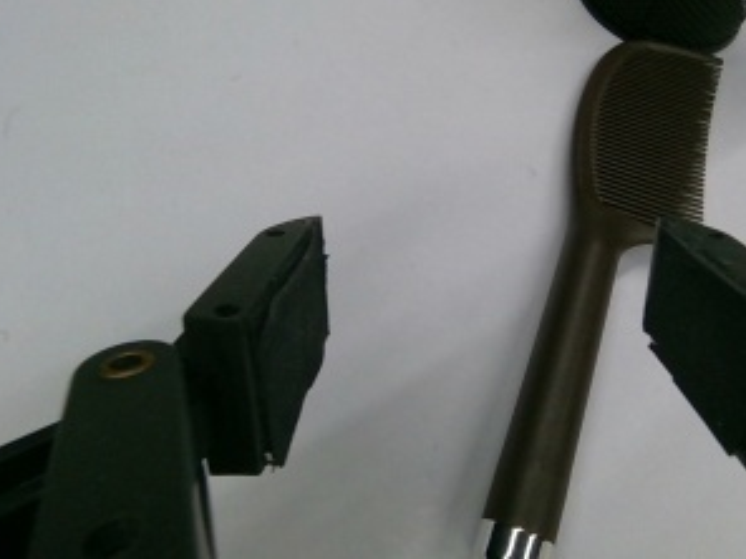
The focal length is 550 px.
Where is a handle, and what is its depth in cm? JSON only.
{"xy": [525, 502], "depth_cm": 13.2}
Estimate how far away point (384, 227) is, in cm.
18.2
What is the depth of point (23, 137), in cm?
17.4
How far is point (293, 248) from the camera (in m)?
0.090
